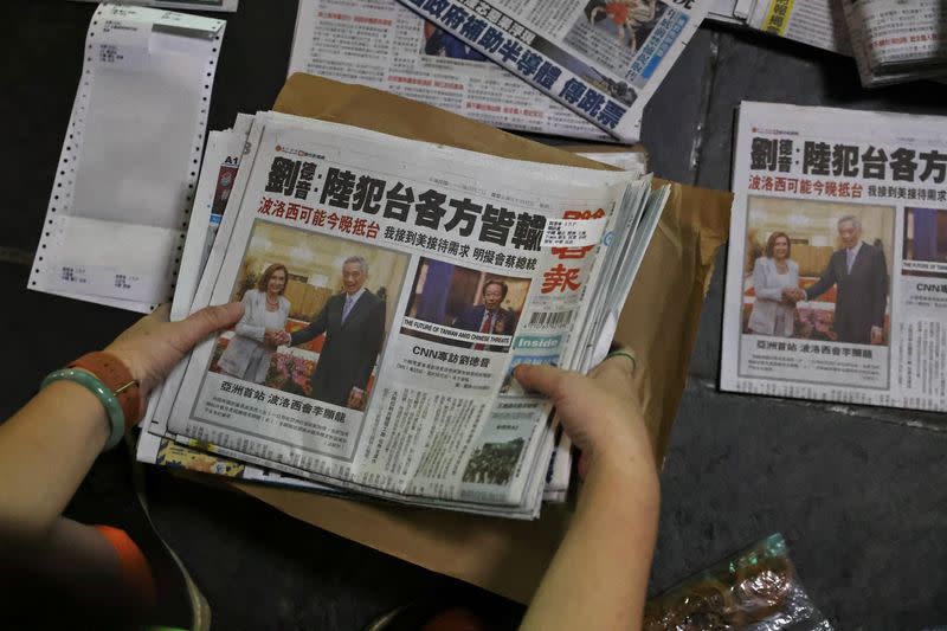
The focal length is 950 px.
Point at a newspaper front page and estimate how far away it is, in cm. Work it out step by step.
Pixel: (186, 288)
Endpoints: (172, 316), (609, 341)
Apparent size = √((609 - 172)² + (341 - 316)²) = 438 px
Physical size ≈ 35.0 cm
Distance from the camera = focal length · physical size / apparent size = 950 · 35.0 / 438 = 75.9 cm
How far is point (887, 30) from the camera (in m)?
0.836
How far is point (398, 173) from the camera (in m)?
0.761
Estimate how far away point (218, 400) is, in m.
0.746
